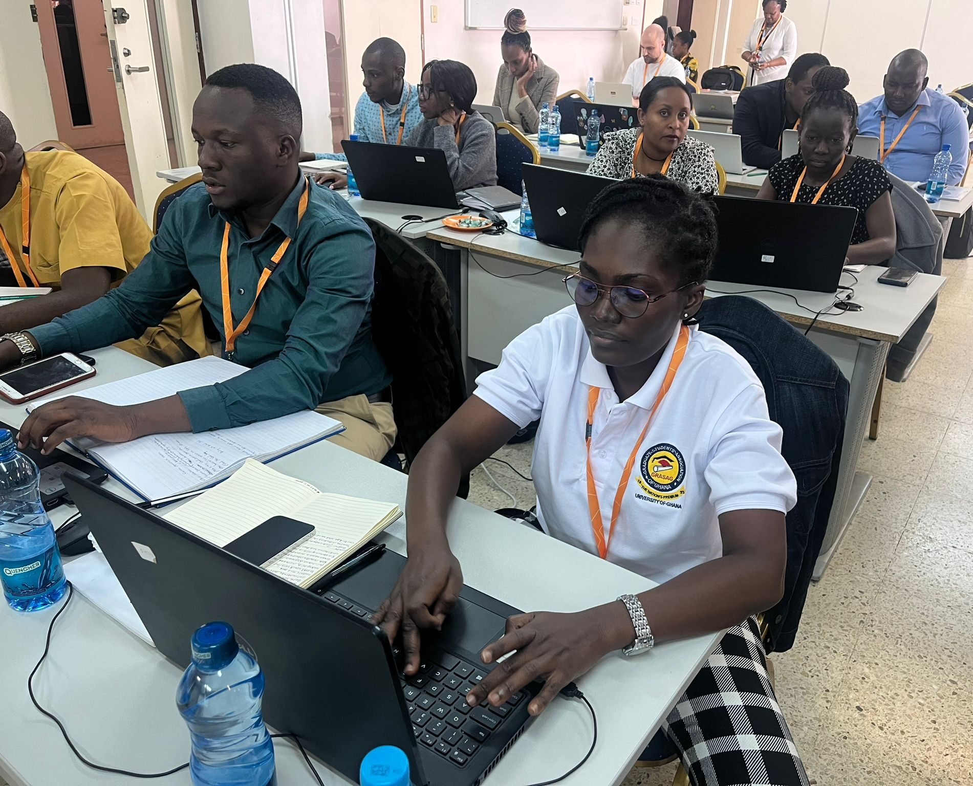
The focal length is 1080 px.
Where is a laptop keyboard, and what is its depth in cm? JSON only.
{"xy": [452, 707], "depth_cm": 97.3}
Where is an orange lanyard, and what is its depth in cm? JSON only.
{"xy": [631, 457], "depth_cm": 123.4}
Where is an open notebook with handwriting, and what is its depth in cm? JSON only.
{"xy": [191, 451], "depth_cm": 132.5}
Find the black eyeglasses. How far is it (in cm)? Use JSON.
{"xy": [617, 295], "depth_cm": 119.7}
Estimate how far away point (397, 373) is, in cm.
170.7
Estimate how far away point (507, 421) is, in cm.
132.0
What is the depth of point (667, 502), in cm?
122.4
